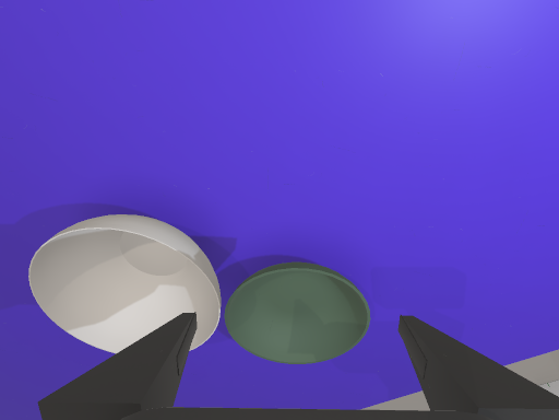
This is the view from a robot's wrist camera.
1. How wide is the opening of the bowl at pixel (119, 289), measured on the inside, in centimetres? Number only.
15.8
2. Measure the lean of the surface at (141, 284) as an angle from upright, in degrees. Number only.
49
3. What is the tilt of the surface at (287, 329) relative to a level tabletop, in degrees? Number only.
37
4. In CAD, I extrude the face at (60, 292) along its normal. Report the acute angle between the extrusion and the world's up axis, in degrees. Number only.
69
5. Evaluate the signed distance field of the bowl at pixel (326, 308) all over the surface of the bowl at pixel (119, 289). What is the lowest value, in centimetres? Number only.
1.4
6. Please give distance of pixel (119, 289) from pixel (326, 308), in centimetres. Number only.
22.7
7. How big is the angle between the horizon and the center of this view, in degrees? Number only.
57
